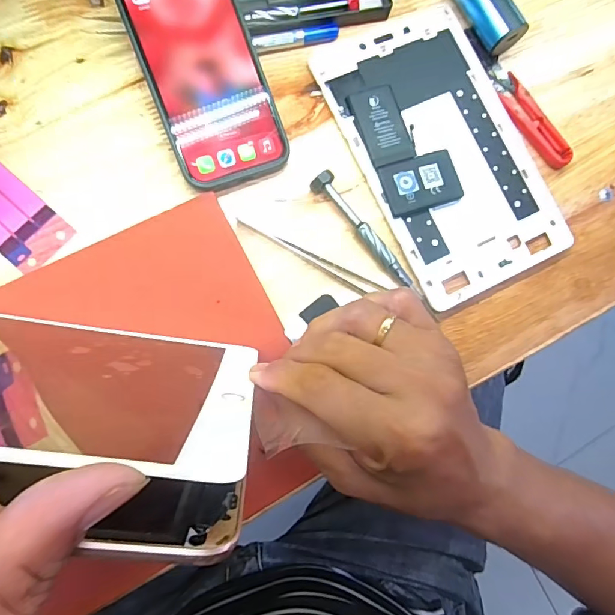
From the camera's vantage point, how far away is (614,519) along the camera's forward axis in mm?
269

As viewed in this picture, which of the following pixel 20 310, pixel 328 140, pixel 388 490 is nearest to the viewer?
pixel 388 490

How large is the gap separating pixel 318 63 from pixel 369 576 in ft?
1.49

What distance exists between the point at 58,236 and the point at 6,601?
9.51 inches

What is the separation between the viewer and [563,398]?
106.0cm

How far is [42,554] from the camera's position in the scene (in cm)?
9.8

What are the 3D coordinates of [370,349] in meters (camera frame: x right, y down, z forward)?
(0.029, 0.019, 0.201)

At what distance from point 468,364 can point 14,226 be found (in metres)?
0.31

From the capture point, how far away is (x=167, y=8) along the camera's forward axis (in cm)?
28.3

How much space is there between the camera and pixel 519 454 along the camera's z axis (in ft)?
0.81

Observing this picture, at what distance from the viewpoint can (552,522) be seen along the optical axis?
0.24 m

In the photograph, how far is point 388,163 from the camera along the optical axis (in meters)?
0.31

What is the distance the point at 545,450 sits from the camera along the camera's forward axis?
1058mm

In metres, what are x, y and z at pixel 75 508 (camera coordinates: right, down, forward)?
(-0.052, 0.045, 0.101)

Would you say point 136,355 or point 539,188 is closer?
point 136,355

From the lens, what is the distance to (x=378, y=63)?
32.3 cm

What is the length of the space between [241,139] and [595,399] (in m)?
1.11

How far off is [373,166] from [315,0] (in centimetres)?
12.8

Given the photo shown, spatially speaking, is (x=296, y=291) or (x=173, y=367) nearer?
(x=173, y=367)

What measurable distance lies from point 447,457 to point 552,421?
1.03m

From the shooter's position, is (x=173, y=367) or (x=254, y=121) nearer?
(x=173, y=367)

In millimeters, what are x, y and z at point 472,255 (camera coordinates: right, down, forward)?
(118, -37, 317)

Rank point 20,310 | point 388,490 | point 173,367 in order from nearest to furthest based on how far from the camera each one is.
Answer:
point 388,490 < point 173,367 < point 20,310
